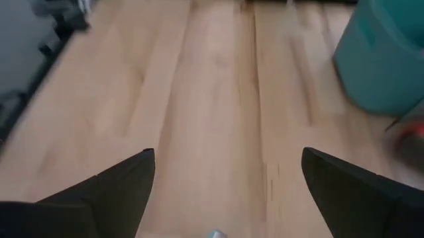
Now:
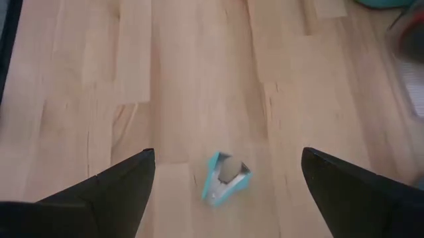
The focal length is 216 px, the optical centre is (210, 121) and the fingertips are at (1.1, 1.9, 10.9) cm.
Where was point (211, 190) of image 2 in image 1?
out of view
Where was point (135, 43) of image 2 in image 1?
[152, 106]
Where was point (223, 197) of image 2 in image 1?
out of view
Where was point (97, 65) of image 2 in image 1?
[112, 120]
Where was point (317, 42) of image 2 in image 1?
[319, 132]
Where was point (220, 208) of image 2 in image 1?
out of view
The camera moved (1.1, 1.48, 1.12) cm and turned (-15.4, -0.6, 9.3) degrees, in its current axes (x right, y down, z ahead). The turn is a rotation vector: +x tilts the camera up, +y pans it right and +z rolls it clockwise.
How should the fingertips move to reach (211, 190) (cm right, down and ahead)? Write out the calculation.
Same point in image 1: out of view, so can't triangulate
Estimated depth ≈ 22.4 cm
Right of the camera = (x - centre x) · depth / focal length = (211 - 210) · 22.4 / 216 = 0.1 cm
Down from the camera = (y - centre y) · depth / focal length = (190 - 121) · 22.4 / 216 = 7.2 cm
From the fingertips = (right, down, depth) - fingertips = (0.1, 7.2, 22.4) - (1.1, 1.9, 10.9) = (-1.0, 5.3, 11.5) cm
Would closing now pinch that exact spot? no
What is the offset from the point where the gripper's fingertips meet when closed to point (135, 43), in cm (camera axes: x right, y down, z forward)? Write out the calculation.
Same point in image 1: (152, 106)
Lens distortion: small
With the camera's turn undone = (152, 106) rotated by (15.4, 0.6, -9.3) degrees = (145, 56)
Disparity in y = 56 - 43 = 13 px
Pixels from centre = 56 - 121 = -65 px
Depth = (focal length · move down - pixels from centre · move ahead) / disparity = (216 · 1.48 - (-65) · 1.12) / 13 = (319.68 - (-72.8)) / 13 = 392.48 / 13 = 30.2 cm
Right of the camera = (x - centre x) · depth / focal length = (135 - 210) · 30.2 / 216 = -10.5 cm
Down from the camera = (y - centre y) · depth / focal length = (43 - 121) · 30.2 / 216 = -10.9 cm
From the fingertips = (right, down, depth) - fingertips = (-10.5, -10.9, 30.2) - (1.1, 1.9, 10.9) = (-11.6, -12.8, 19.3) cm
Would closing now pinch that exact spot? no
